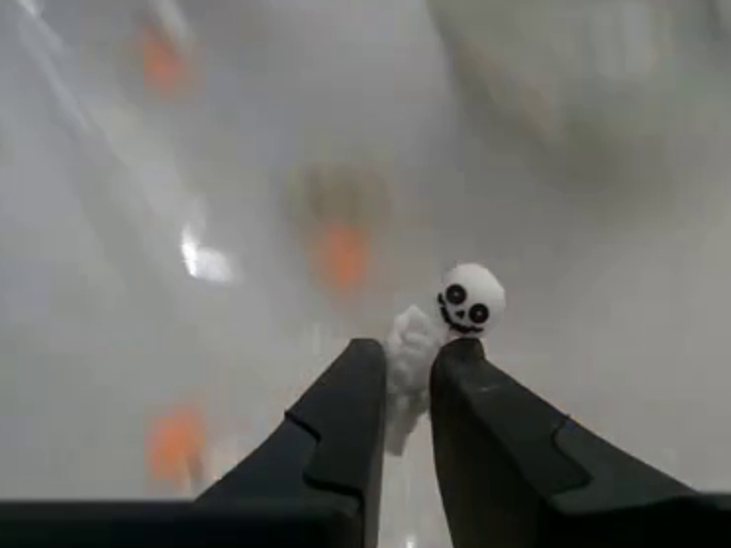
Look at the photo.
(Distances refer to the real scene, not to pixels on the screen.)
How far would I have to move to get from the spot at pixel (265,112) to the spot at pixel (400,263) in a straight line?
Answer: 0.122 metres.
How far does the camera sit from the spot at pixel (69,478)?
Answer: 0.288 metres.
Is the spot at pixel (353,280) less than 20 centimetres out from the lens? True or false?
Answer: False.
